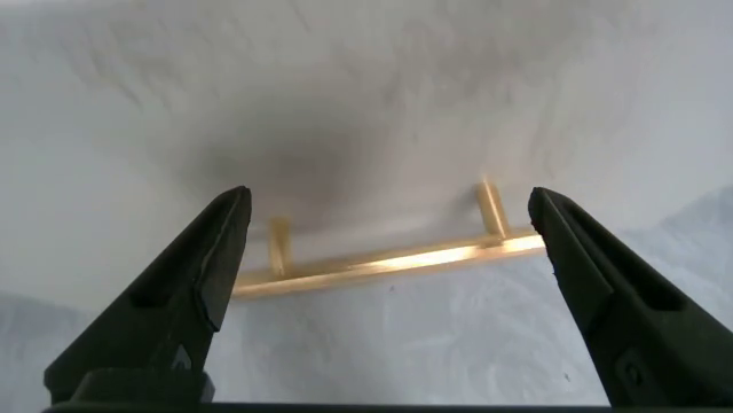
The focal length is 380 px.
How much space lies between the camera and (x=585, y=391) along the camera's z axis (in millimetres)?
514
